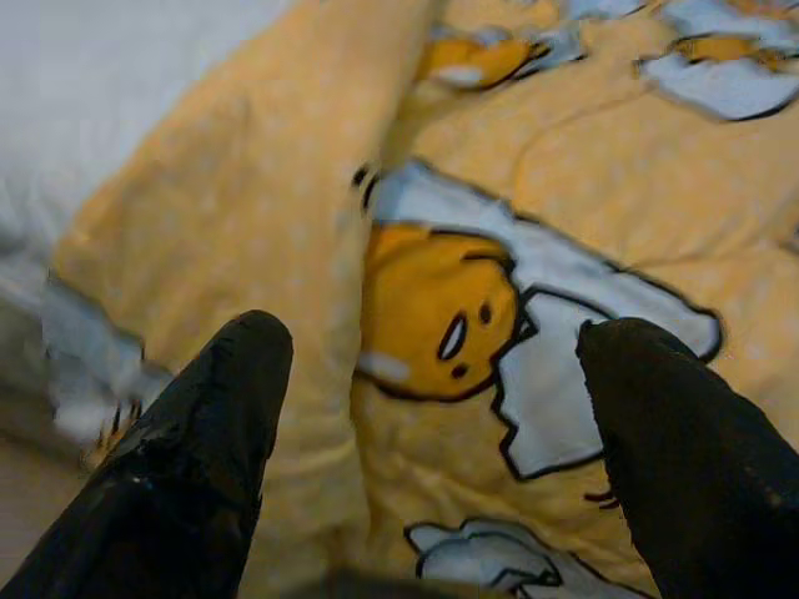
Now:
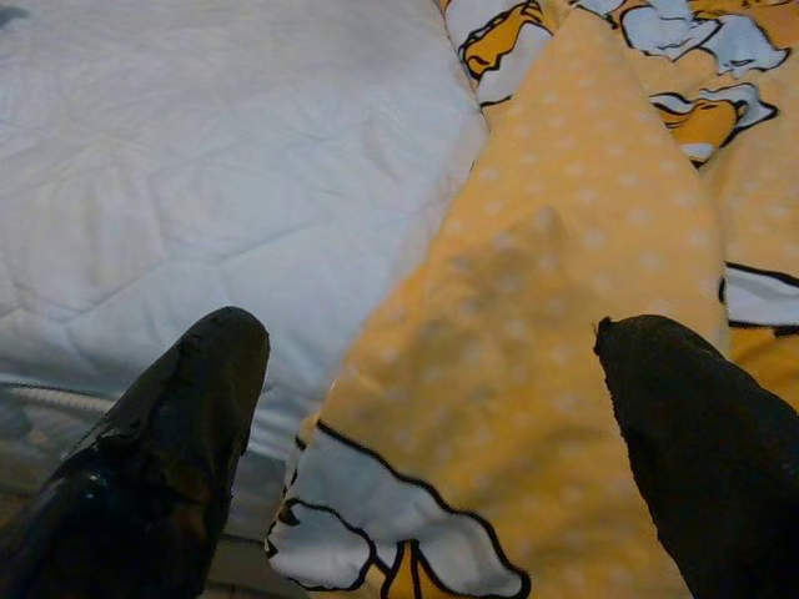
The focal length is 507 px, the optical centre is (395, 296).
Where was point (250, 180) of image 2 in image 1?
[59, 61]
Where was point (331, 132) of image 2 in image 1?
[160, 32]
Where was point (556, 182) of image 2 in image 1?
[271, 75]
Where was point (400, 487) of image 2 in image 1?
[116, 340]
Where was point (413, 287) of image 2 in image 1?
[133, 158]
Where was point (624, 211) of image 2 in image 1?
[309, 102]
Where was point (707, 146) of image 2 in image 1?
[481, 73]
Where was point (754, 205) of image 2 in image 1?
[498, 130]
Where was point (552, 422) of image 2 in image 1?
[215, 286]
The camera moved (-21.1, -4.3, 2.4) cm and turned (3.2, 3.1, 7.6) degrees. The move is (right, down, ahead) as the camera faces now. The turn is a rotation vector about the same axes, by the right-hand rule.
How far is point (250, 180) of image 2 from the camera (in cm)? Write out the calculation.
In image 1: (59, 61)
Lens distortion: small
Corrected for the turn = (59, 61) rotated by (-3.2, -3.1, -7.6) degrees = (-1, 135)
Shift in x = -1 − 250 = -251 px
Pixels from centre = -1 − 395 = -396 px
Depth = (focal length × move right − pixels from centre × move ahead) / shift = (507 × (-21.1) − (-396) × 2.4) / (-251) = (-10697.7 − (-950.4)) / (-251) = -9747.3 / (-251) = 38.8 cm
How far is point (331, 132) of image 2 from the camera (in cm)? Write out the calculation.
In image 1: (160, 32)
Lens distortion: small
Corrected for the turn = (160, 32) rotated by (-3.2, -3.1, -7.6) degrees = (101, 95)
Shift in x = 101 − 331 = -230 px
Pixels from centre = 101 − 395 = -294 px
Depth = (focal length × move right − pixels from centre × move ahead) / shift = (507 × (-21.1) − (-294) × 2.4) / (-230) = (-10697.7 − (-705.6)) / (-230) = -9992.1 / (-230) = 43.4 cm
